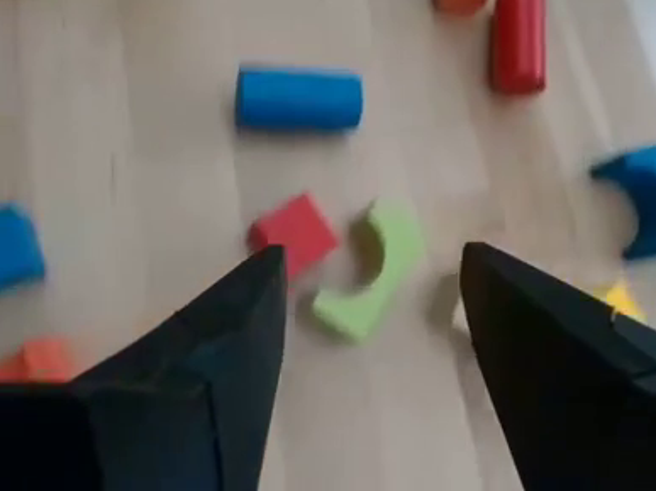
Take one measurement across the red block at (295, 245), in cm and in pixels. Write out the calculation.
Physical size ≈ 2.9 cm
Edges: (274, 212), (309, 265)
Apparent size = √((309 - 274)² + (265 - 212)²) = 64 px
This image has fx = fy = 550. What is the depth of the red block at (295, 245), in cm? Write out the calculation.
Depth = focal length × physical size / apparent size = 550 × 2.9 / 64 = 24.9 cm
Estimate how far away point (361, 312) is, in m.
0.246
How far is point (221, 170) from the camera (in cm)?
28.2
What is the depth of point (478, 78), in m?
0.332
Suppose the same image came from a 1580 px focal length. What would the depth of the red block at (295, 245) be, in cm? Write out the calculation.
Depth = focal length × physical size / apparent size = 1580 × 2.9 / 64 = 71.6 cm
